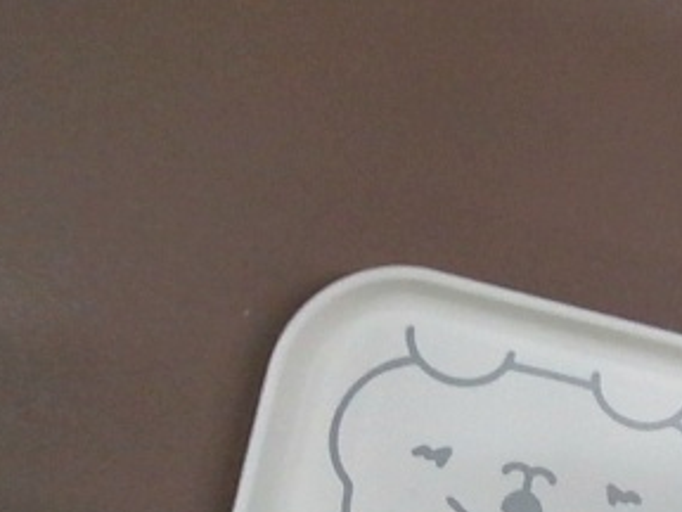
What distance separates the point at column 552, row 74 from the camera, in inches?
About 9.9 inches.
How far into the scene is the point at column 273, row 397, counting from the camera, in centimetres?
It's 22.5 centimetres away.
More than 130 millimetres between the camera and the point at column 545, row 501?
yes
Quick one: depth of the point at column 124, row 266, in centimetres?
Approximately 24.2 centimetres.
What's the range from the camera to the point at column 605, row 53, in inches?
9.9 inches.
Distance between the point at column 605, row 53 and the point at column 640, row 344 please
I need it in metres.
Roughly 0.081 metres in a straight line.
